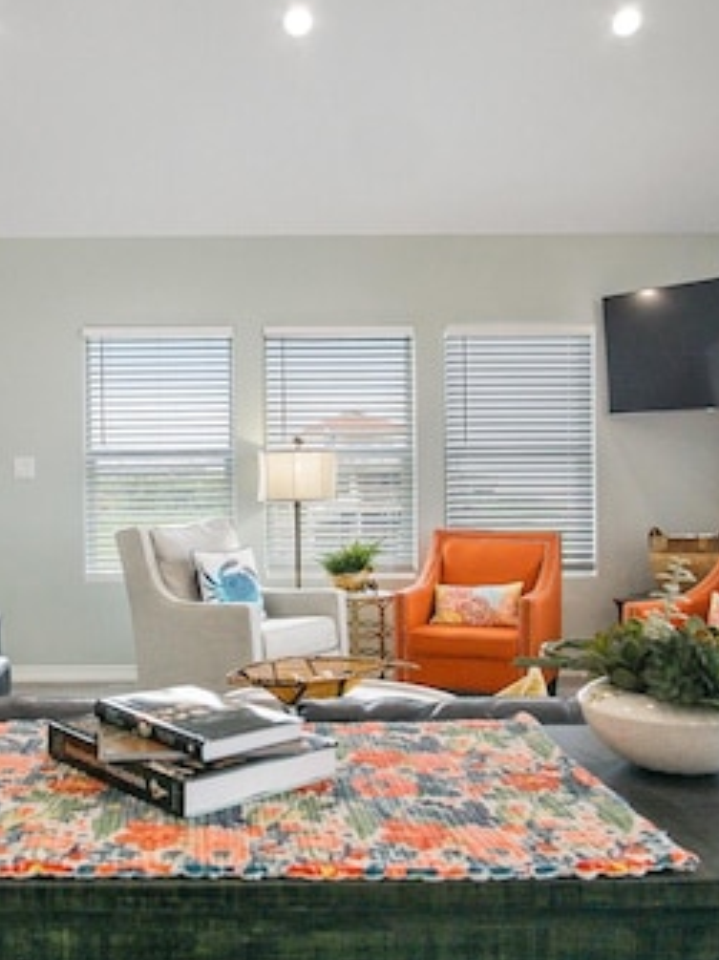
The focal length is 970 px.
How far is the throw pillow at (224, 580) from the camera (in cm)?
466.4
